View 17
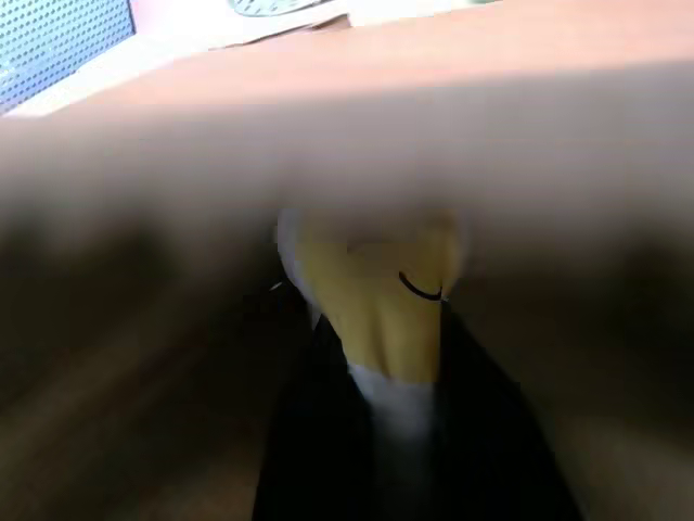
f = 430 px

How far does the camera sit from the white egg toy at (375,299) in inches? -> 2.6 in
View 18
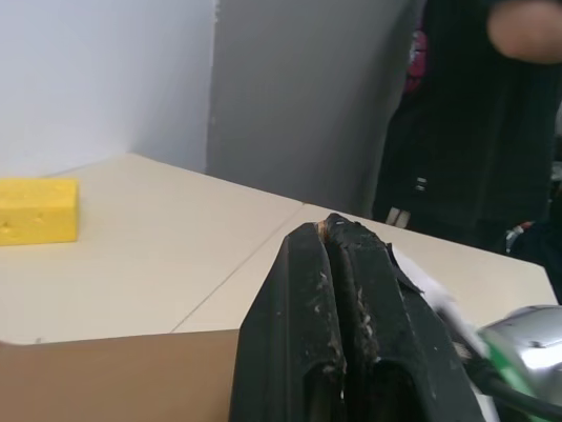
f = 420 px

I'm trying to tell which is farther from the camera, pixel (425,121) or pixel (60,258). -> pixel (425,121)
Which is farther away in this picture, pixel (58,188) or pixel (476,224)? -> pixel (476,224)
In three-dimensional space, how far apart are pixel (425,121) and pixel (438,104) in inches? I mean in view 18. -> 1.6 in
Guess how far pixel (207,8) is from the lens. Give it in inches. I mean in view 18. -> 36.4 in
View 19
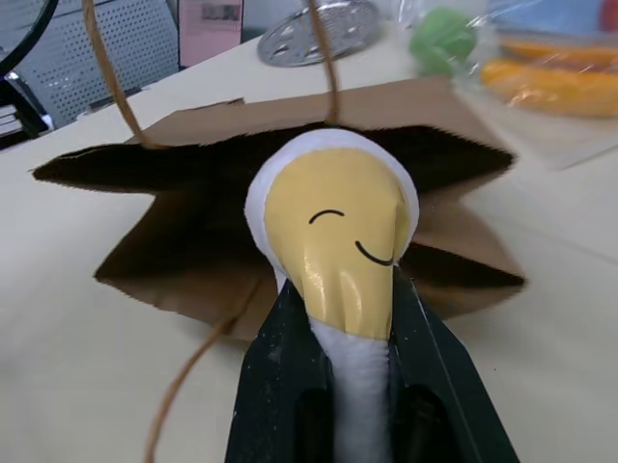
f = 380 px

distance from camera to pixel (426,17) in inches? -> 16.4 in
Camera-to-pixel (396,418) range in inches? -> 2.4 in
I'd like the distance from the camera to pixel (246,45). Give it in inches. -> 26.3 in
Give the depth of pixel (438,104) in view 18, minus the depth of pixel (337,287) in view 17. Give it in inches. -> 30.5 in
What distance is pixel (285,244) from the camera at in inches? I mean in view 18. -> 3.2 in
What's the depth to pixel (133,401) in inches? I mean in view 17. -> 3.4 in
